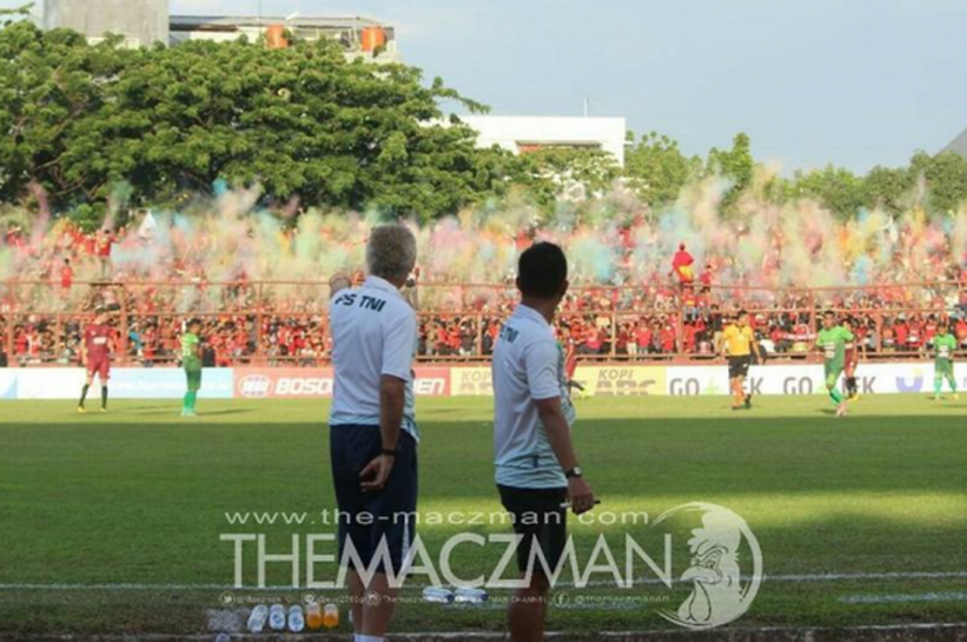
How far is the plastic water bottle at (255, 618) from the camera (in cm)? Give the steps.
Endpoints: (260, 604), (254, 632)
Real size ≈ 15.0 cm
Size in pixels = √((260 − 254)² + (632 − 604)²) = 29 px
Focal length ≈ 1740 px
Depth = focal length × real size ÷ size in pixels = 1740 × 15.0 ÷ 29 = 900.0 cm
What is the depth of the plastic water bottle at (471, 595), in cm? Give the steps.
Endpoints: (453, 595), (488, 596)
Real size ≈ 19.8 cm
Size in pixels = √((488 − 453)² + (596 − 595)²) = 35 px
Depth = focal length × real size ÷ size in pixels = 1740 × 19.8 ÷ 35 = 984.3 cm
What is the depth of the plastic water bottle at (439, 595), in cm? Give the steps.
Endpoints: (422, 593), (453, 596)
Real size ≈ 17.9 cm
Size in pixels = √((453 − 422)² + (596 − 593)²) = 31 px
Depth = focal length × real size ÷ size in pixels = 1740 × 17.9 ÷ 31 = 1004.7 cm
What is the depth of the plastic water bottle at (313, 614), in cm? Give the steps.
Endpoints: (312, 602), (314, 630)
Real size ≈ 14.8 cm
Size in pixels = √((314 − 312)² + (630 − 602)²) = 28 px
Depth = focal length × real size ÷ size in pixels = 1740 × 14.8 ÷ 28 = 919.7 cm
